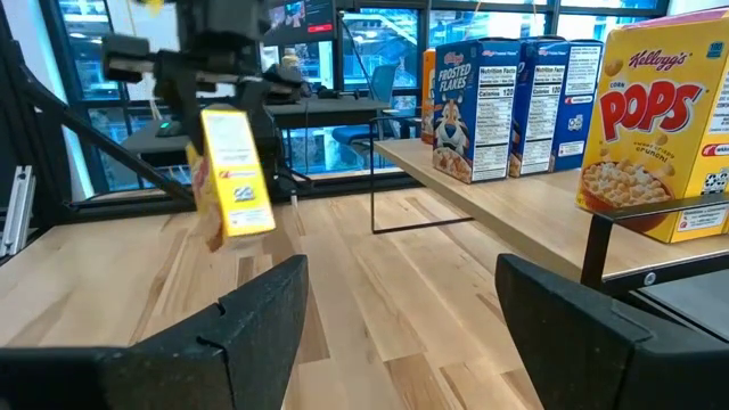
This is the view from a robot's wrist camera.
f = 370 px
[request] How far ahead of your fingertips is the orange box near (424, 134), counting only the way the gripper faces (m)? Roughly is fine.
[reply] about 0.43 meters
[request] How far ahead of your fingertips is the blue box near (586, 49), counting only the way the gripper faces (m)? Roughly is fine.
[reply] about 0.26 meters
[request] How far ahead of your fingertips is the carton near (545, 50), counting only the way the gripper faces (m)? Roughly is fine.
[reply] about 0.25 meters
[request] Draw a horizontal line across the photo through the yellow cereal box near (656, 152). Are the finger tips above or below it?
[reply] below
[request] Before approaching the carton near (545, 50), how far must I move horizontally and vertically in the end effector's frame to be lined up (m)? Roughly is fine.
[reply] 0.14 meters to the right and 0.07 meters up
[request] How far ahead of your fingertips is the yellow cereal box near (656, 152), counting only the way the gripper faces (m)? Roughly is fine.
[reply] about 0.12 meters
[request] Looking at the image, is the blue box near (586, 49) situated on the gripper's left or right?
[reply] right
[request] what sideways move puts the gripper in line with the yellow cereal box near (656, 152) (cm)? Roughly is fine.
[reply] 16 centimeters to the right
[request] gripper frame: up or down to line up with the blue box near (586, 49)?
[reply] up
